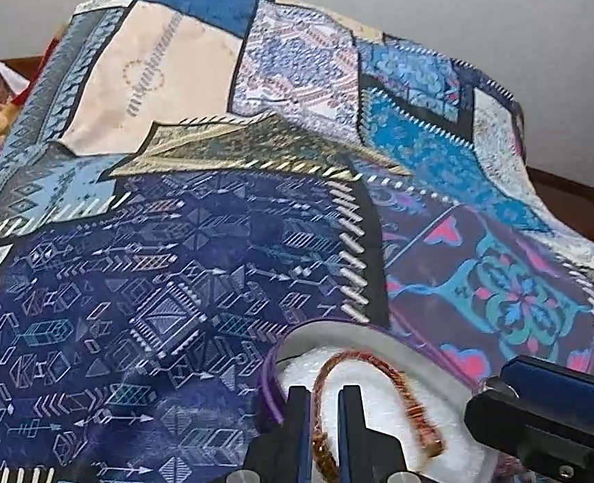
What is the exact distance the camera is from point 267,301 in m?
0.191

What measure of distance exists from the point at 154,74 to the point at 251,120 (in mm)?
141

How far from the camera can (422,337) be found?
0.209m

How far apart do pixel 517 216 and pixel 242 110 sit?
0.370 meters

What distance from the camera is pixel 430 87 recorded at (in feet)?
2.111

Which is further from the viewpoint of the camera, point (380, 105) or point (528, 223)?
point (380, 105)

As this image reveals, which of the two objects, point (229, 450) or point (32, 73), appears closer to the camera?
point (229, 450)

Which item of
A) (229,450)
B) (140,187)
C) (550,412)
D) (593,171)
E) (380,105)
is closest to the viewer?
(550,412)

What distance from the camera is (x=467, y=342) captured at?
0.212m

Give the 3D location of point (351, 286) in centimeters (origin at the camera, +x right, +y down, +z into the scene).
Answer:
(2.8, 2.3, 21.4)

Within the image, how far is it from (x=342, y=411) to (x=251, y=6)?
65.7 centimetres

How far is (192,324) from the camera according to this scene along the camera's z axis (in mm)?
167

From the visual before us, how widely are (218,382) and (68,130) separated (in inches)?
12.22

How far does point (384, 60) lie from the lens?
63.5 cm

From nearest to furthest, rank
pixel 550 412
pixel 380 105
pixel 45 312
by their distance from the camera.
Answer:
pixel 550 412, pixel 45 312, pixel 380 105

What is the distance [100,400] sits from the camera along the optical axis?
0.469 feet

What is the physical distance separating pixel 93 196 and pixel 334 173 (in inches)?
6.06

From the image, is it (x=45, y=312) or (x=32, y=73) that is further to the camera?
(x=32, y=73)

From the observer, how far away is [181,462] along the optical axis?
0.459 feet

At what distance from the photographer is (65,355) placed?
0.519ft

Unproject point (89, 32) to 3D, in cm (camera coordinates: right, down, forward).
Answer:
(-25.8, -26.5, 43.5)

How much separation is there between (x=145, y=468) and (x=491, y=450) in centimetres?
13.7

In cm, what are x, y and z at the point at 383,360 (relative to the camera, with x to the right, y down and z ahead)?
(3.5, 4.8, 16.5)
